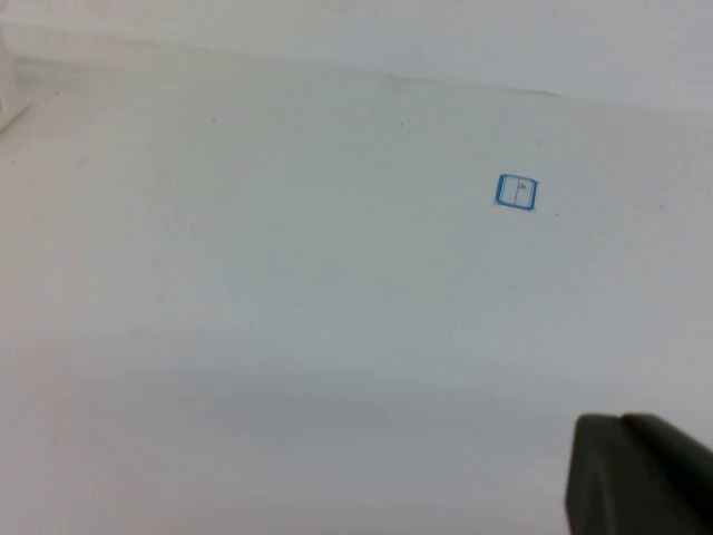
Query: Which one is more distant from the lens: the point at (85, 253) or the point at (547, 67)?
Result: The point at (547, 67).
